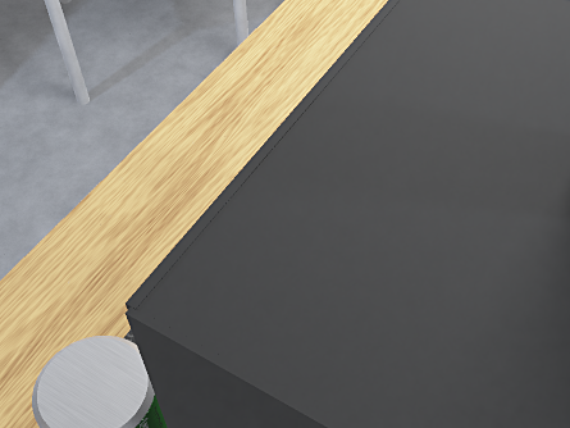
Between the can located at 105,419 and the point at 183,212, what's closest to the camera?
The can located at 105,419 sits closer.
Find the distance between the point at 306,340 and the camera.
Approximately 32.2 cm.
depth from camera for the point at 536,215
Depth: 35.7 cm.
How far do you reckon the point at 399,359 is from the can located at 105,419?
About 22.8 cm, straight-line.
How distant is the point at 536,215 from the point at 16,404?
Roughly 42.2 cm.
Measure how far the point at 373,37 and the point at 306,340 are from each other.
They're about 19.0 cm apart.
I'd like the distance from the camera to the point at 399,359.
Maybe 31.5 cm.
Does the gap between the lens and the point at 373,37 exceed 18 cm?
Yes.
